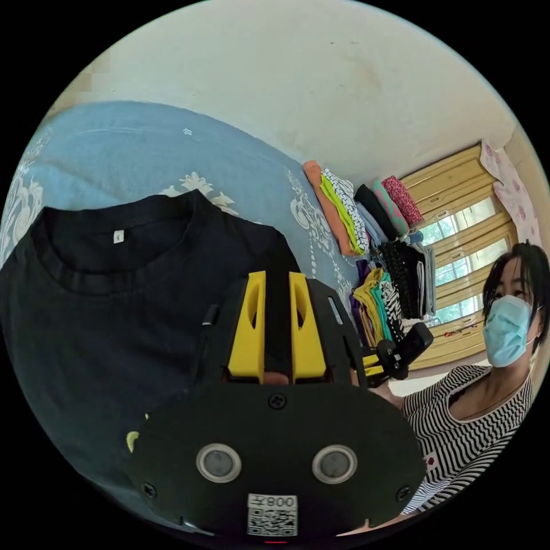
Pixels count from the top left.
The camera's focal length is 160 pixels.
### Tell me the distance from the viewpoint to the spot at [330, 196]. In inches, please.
roughly 27.1 inches

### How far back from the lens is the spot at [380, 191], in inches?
roughly 38.5 inches

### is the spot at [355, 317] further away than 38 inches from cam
no

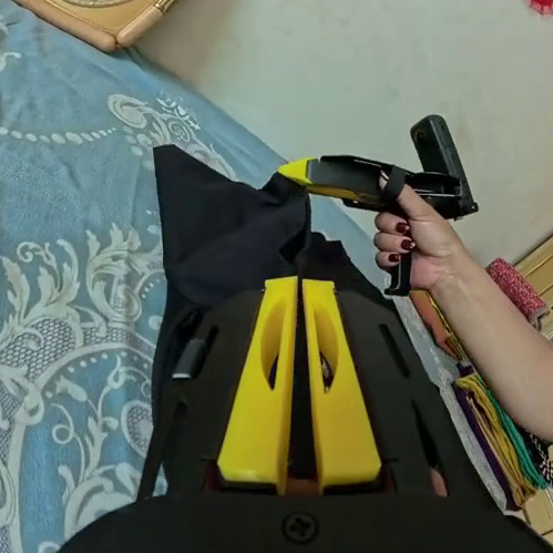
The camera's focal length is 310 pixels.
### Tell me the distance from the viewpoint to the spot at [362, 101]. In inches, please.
roughly 39.7 inches

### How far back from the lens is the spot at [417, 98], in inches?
roughly 40.2 inches

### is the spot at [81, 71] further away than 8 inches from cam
yes

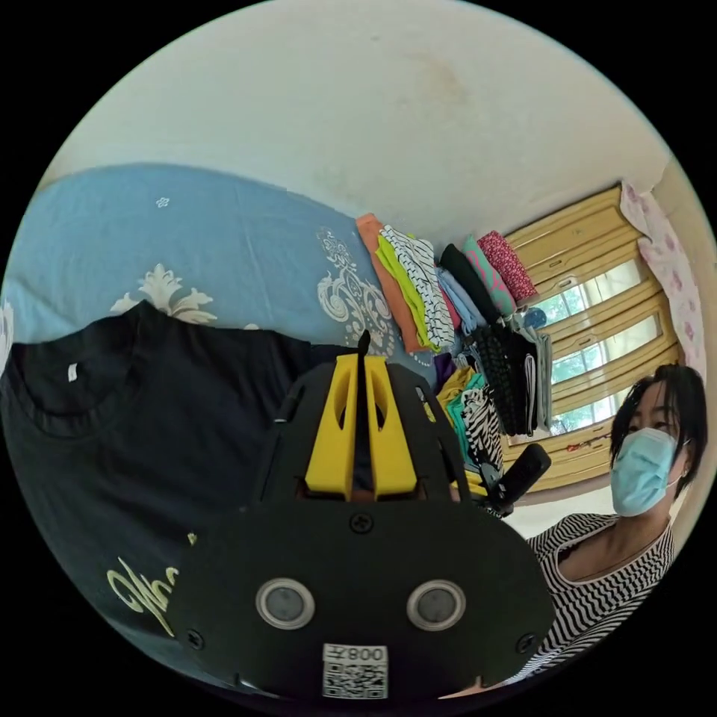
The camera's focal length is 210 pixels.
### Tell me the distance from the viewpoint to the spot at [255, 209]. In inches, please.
roughly 15.7 inches

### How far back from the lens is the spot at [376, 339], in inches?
roughly 23.3 inches

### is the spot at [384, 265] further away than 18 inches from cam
yes

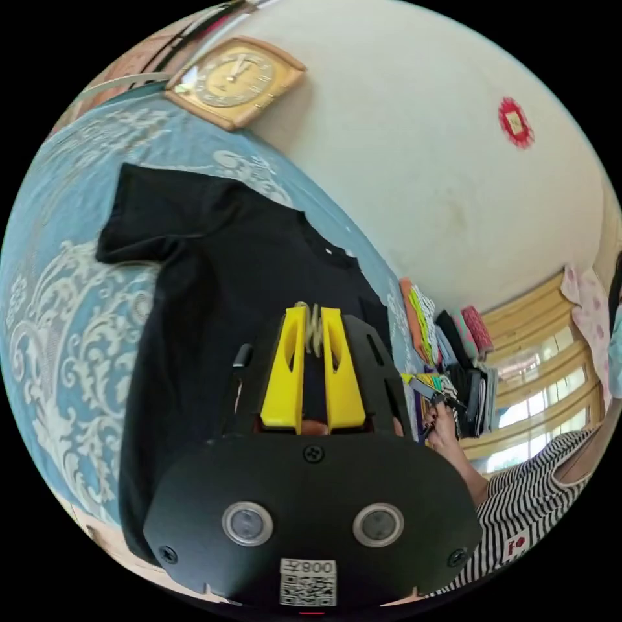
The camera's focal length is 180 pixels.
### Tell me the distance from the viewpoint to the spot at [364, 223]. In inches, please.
roughly 40.8 inches

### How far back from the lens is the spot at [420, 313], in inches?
roughly 42.7 inches

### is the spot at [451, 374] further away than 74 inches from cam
no

